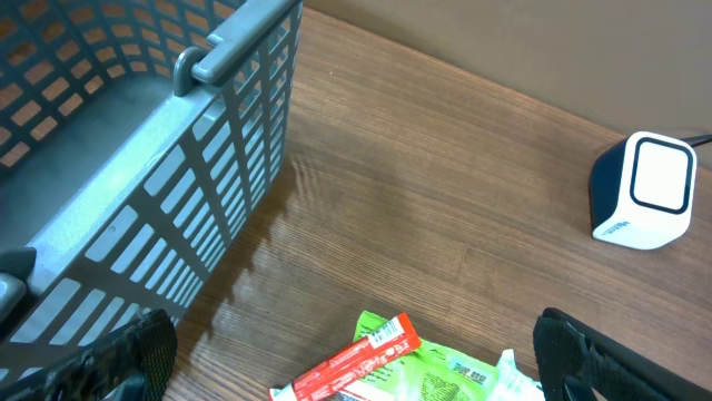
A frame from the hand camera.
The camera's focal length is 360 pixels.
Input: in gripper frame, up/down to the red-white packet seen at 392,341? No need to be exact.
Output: 19 centimeters down.
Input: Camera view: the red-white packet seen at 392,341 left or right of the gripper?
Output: Right.
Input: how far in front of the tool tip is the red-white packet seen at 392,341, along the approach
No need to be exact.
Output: About 17 centimeters.
